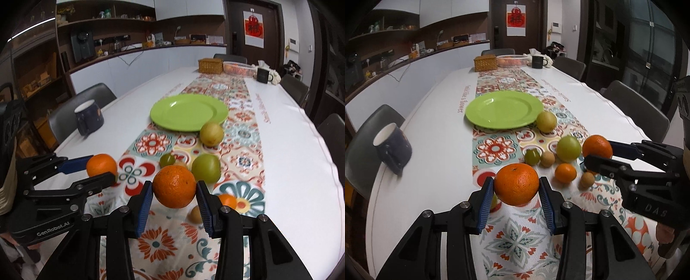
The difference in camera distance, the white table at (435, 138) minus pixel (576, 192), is 100 mm.
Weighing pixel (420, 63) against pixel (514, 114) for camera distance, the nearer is pixel (514, 114).
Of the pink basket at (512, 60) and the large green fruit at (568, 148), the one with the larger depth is the pink basket.
